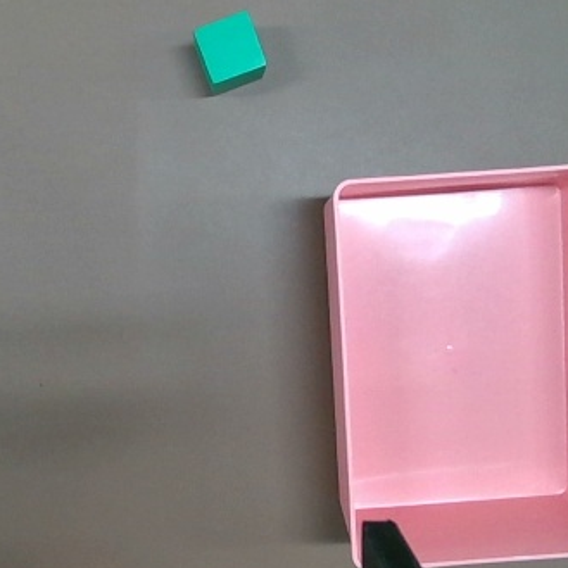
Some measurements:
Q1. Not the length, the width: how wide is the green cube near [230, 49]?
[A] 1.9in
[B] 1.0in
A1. [A]

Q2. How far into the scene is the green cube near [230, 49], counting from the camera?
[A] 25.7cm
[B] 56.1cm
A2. [B]

